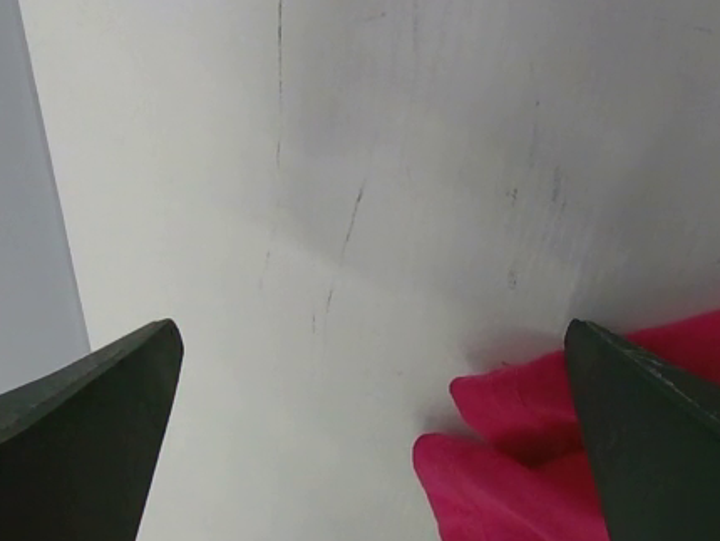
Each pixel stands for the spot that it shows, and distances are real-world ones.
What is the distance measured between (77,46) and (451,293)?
0.15 meters

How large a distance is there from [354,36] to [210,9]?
0.05 metres

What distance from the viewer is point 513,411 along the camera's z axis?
0.16 m

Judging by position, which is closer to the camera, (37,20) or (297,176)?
(297,176)

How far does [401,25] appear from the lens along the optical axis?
0.14 metres

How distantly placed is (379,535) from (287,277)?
0.11 meters

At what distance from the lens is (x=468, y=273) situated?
161 mm

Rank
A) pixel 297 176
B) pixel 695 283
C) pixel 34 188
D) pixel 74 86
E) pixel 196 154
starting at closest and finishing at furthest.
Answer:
pixel 695 283 → pixel 297 176 → pixel 196 154 → pixel 74 86 → pixel 34 188

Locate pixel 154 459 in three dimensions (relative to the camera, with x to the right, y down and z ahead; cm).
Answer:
(-4.2, 3.9, 13.6)

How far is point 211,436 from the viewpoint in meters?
0.29

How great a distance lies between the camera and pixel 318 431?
23.5 cm

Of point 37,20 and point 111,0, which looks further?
point 37,20

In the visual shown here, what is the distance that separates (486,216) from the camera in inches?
5.89

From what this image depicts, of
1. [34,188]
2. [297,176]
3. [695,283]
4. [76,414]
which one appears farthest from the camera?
[34,188]

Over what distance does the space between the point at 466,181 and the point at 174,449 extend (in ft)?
0.76

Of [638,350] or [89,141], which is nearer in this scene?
[638,350]

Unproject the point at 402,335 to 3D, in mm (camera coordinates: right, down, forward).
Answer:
(12, 18, 186)

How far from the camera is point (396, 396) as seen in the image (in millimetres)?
200

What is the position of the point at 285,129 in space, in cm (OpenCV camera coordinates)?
(-2.0, -3.8, 17.6)

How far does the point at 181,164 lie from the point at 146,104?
21 millimetres

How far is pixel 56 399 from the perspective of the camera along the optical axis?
0.10 meters

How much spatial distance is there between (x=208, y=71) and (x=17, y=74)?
0.15 m

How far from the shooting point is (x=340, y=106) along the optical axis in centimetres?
16.1
